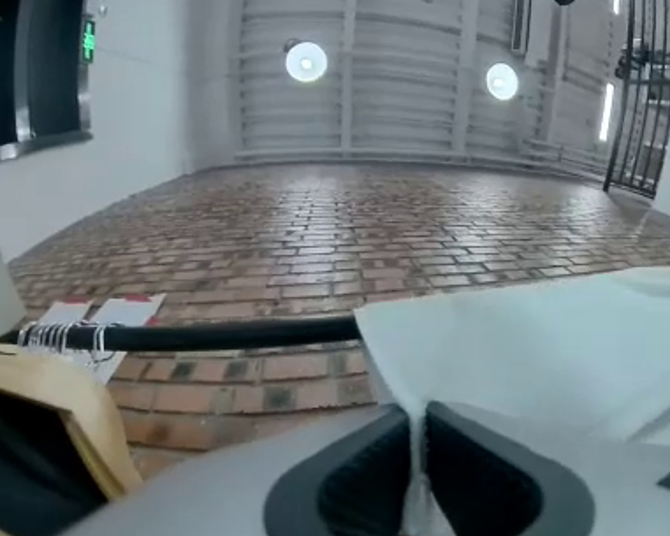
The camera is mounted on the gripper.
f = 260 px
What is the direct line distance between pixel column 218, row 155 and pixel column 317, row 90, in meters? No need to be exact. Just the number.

1.76

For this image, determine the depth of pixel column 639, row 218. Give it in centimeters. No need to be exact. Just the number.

118

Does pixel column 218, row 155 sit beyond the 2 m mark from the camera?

Yes.

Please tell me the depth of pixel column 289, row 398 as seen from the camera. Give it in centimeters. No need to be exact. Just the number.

39

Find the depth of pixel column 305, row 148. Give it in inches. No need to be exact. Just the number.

159

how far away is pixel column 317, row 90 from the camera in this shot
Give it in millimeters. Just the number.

3796

